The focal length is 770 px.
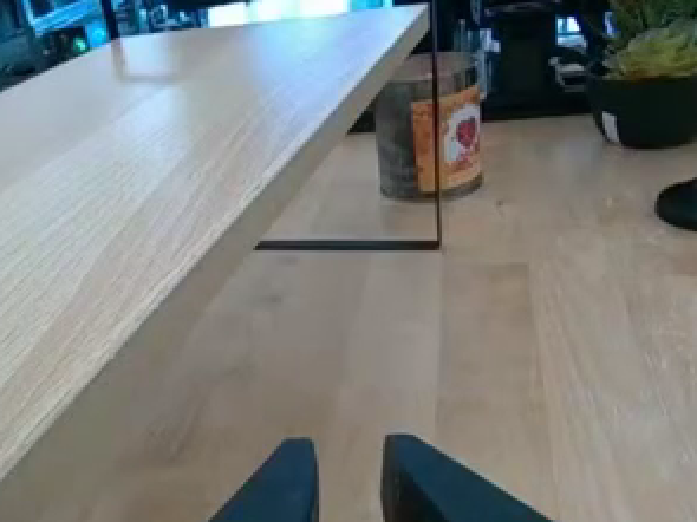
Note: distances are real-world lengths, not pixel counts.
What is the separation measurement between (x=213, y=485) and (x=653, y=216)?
0.34 meters

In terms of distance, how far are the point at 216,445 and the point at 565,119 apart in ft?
1.60

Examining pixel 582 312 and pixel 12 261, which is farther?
pixel 582 312

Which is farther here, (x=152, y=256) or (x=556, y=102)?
(x=556, y=102)

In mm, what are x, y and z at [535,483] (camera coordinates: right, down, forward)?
(73, 88, 305)

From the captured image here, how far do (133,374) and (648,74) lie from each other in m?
0.53

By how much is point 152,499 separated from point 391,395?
122 millimetres

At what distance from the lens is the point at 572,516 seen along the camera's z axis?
287 mm

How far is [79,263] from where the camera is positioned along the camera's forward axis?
18.1 centimetres

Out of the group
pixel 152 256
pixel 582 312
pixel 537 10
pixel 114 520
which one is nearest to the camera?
pixel 152 256

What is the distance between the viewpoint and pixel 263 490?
8.3 centimetres

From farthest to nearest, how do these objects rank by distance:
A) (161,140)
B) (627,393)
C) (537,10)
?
(537,10)
(627,393)
(161,140)

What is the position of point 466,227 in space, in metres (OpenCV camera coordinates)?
(0.077, -0.021, 0.526)

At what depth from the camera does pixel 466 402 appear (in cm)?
35.5

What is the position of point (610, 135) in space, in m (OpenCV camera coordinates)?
(0.202, -0.096, 0.631)

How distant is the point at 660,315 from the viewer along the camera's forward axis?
0.40m

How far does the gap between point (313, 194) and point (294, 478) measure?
1.747 feet

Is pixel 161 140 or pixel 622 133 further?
pixel 622 133

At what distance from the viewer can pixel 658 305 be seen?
0.41m

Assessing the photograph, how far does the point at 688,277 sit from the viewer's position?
436 millimetres

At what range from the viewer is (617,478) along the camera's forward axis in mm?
303

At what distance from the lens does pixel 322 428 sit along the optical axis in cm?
34.9

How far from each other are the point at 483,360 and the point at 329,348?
0.08 m
